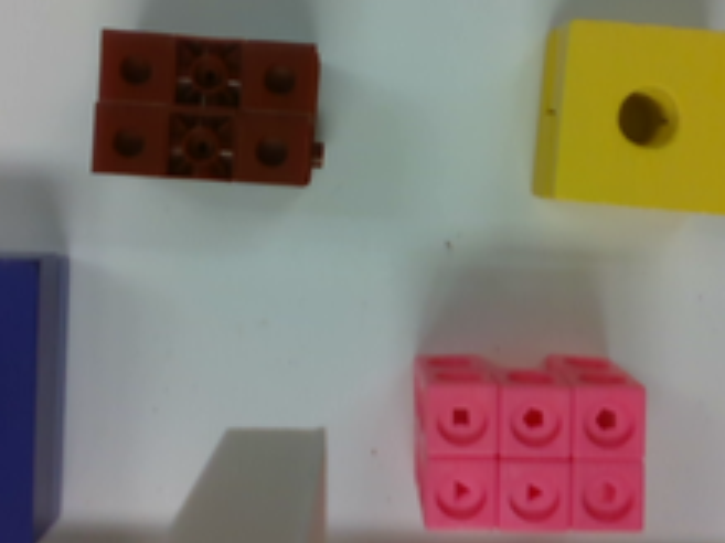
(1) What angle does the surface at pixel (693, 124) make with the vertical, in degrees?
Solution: 88
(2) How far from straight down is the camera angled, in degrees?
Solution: 6
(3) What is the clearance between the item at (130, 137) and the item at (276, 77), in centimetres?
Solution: 2
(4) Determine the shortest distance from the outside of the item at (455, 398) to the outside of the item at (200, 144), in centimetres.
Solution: 7
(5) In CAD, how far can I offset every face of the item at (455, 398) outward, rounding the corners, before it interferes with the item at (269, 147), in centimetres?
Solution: 6
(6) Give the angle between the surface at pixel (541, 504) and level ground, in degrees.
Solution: 4
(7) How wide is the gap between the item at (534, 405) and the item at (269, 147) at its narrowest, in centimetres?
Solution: 8
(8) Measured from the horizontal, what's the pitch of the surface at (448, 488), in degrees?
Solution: 4
